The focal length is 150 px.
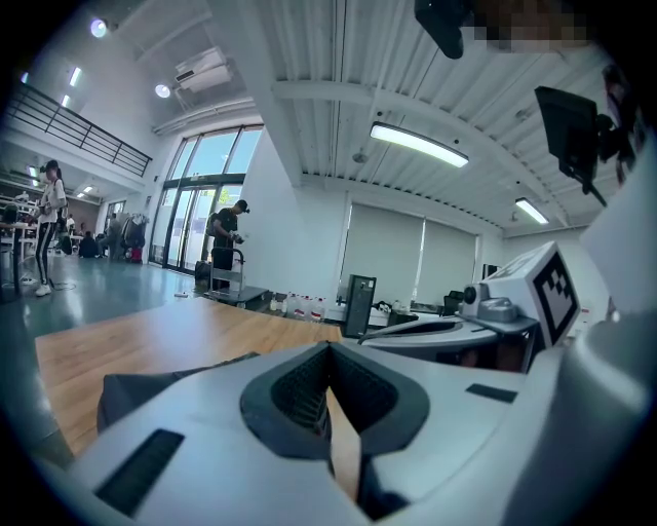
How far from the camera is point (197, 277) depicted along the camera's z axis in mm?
2779

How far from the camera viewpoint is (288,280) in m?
3.002

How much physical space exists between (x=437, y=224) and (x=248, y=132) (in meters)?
5.538

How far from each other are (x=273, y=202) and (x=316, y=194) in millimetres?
909

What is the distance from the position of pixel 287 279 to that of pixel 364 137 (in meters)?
2.722

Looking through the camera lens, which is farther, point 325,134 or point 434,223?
point 434,223

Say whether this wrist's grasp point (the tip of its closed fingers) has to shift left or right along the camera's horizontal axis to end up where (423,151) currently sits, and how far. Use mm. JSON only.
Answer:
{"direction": "right", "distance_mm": 1060}

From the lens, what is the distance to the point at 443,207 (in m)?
2.929

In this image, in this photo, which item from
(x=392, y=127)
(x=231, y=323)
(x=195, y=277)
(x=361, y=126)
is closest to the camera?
(x=231, y=323)

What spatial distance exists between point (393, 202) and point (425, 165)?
1103 millimetres

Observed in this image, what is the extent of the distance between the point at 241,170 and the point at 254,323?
4.078 m

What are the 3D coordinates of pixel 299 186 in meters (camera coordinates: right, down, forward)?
(-0.586, -1.646, 2.992)

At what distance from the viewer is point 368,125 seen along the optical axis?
149.3cm

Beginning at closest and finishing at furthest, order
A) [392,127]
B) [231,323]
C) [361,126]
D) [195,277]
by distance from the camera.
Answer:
[231,323] → [392,127] → [361,126] → [195,277]

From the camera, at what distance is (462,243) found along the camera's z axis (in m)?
3.186

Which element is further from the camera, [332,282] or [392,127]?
[332,282]

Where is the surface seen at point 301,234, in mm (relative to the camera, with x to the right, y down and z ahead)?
(-518, -610, 3011)

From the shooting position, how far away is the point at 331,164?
2498mm

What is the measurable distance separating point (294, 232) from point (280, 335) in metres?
2.556

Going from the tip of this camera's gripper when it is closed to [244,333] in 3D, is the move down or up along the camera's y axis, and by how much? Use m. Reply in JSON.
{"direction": "down", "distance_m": 0.261}

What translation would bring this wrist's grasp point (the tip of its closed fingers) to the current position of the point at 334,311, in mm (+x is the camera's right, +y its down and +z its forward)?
(125, 866, 2879)

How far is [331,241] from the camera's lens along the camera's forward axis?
119.34 inches

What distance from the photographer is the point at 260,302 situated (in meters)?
2.631

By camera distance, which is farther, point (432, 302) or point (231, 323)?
point (432, 302)

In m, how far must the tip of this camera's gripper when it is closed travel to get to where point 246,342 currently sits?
0.632

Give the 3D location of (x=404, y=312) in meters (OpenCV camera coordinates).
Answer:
(1.473, 0.901, 2.697)

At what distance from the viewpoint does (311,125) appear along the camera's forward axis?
64.69 inches
